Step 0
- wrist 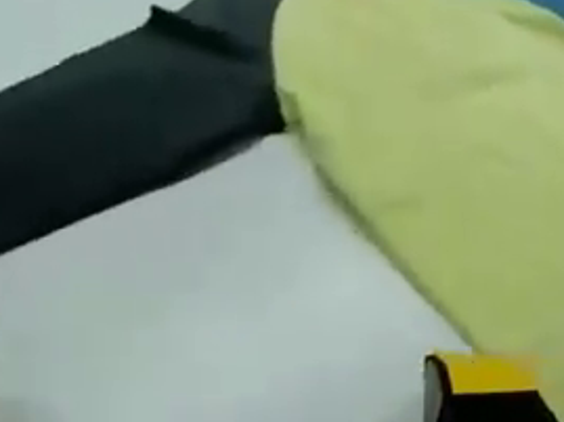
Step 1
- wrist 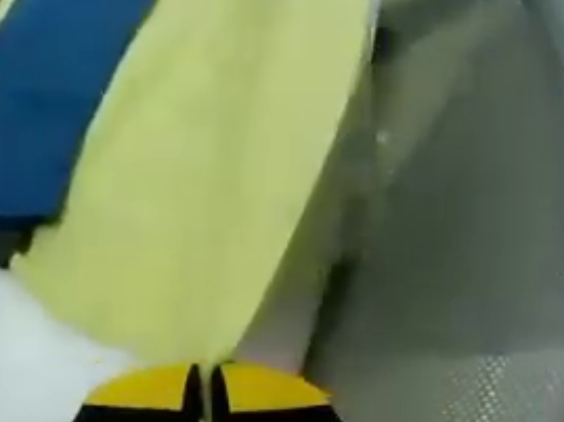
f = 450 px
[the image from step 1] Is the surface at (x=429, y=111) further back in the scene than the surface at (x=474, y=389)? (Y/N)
Y

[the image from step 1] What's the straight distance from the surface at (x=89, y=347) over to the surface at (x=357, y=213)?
Approximately 19.5 centimetres.

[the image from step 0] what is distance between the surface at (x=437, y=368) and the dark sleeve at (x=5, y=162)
approx 20.5 centimetres

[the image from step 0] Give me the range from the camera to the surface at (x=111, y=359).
Somewhere near 14.1 centimetres.

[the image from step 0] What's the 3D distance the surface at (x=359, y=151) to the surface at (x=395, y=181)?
roughly 2.3 centimetres

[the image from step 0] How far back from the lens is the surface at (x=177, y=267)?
Depth: 16.8 centimetres.

